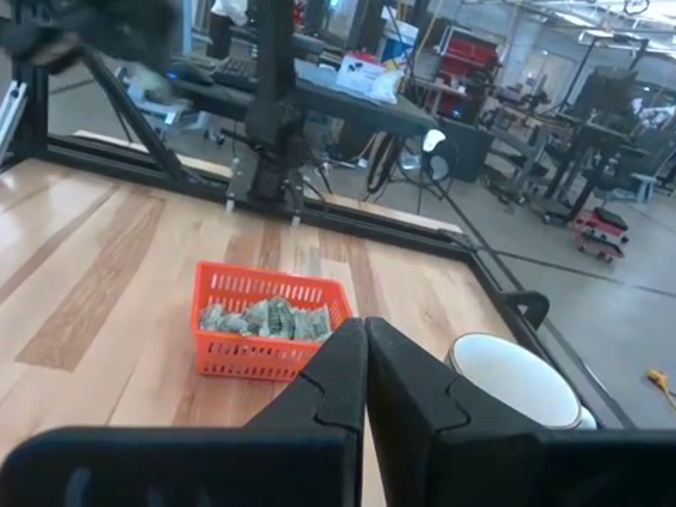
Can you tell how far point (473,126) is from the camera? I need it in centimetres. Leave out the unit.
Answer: 431
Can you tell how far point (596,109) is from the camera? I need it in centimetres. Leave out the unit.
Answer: 404
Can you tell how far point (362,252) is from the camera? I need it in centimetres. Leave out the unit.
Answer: 72
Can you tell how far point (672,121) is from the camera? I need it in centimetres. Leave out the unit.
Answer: 441
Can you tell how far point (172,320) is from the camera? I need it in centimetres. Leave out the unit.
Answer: 45
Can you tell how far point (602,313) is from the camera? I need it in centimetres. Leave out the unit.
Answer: 302
